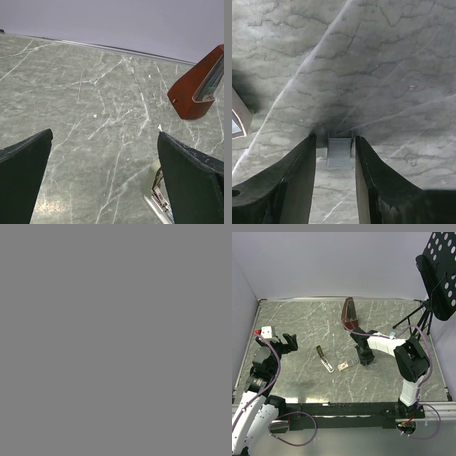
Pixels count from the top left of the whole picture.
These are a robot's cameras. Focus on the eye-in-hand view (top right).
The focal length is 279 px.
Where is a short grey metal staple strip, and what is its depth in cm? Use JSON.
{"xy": [340, 153], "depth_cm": 15.0}
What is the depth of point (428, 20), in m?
0.11
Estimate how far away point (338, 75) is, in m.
0.12
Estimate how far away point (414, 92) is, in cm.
13.3
